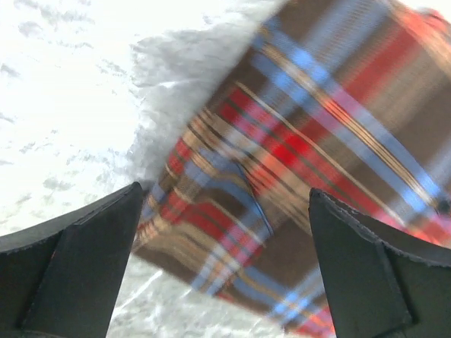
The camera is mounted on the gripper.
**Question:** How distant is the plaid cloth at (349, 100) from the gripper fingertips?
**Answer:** 0.087 meters.

